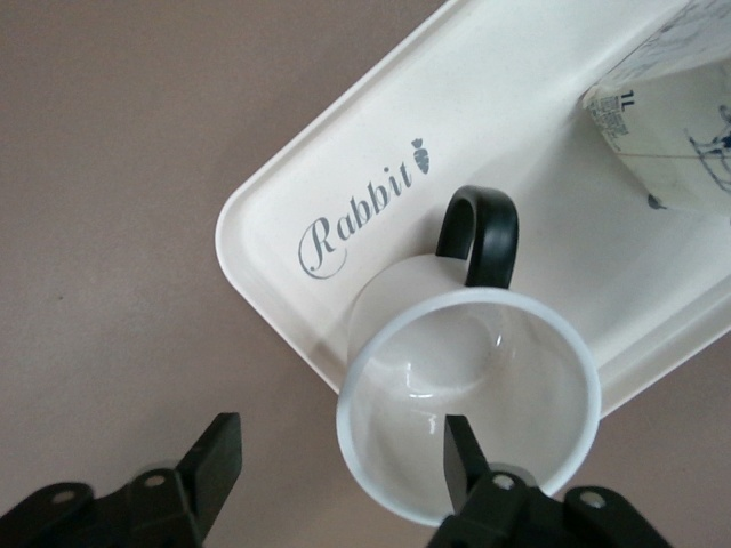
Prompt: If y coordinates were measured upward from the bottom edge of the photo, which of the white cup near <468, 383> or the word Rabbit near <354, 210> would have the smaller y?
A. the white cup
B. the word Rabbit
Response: A. the white cup

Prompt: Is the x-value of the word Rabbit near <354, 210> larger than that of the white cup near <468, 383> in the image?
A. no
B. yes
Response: A. no

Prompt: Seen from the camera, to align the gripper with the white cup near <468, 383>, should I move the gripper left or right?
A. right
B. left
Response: A. right

